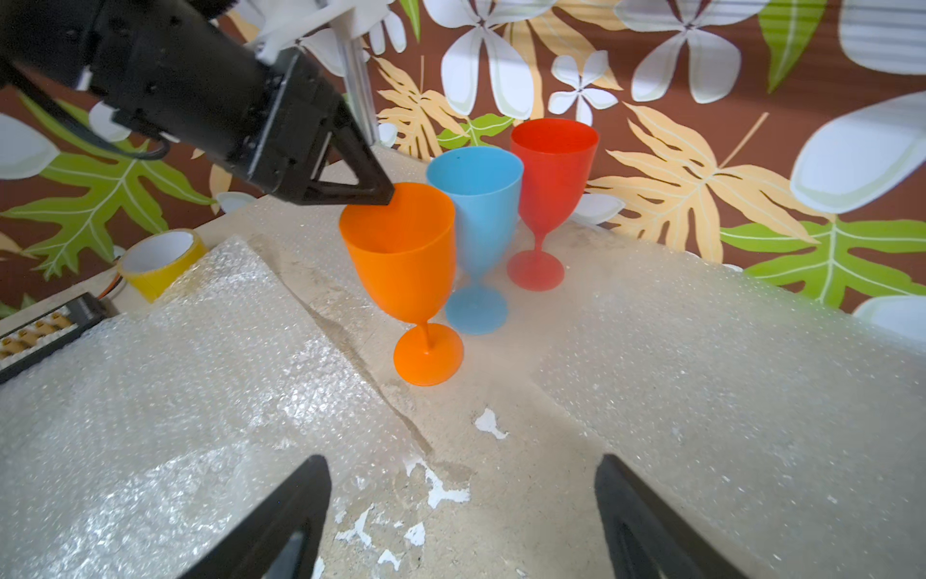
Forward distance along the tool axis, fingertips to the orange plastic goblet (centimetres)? 21.7 centimetres
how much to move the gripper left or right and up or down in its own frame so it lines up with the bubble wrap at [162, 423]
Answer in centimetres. 28.8 centimetres to the left / 15.8 centimetres down
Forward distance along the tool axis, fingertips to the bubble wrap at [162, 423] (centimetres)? 15.9 centimetres
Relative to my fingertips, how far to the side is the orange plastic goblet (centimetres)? 3.6 centimetres to the left
